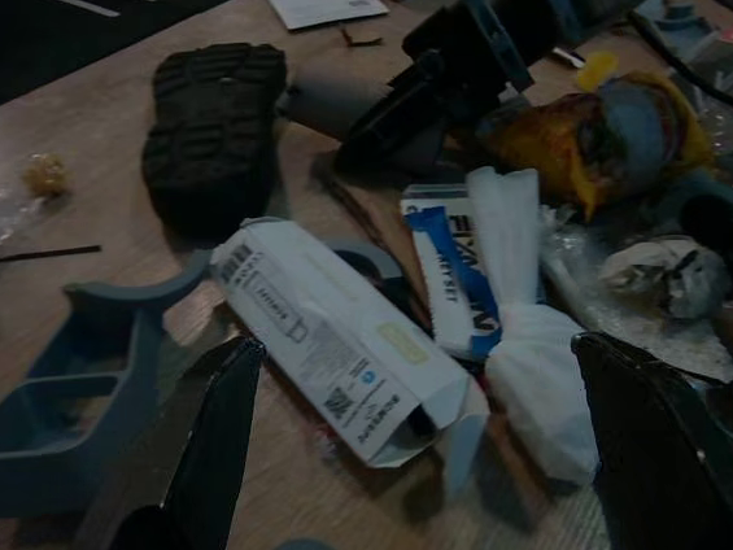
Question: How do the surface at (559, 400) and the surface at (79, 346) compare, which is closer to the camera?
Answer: the surface at (559, 400)

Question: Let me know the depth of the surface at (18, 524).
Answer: 7.7 in

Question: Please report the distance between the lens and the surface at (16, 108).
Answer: 15.8 in

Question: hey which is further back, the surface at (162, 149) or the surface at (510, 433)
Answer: the surface at (162, 149)

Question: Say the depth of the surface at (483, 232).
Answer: 10.2 in

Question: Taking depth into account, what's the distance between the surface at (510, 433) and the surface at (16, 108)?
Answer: 16.3 in

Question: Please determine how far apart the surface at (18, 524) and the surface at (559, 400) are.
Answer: 8.1 in

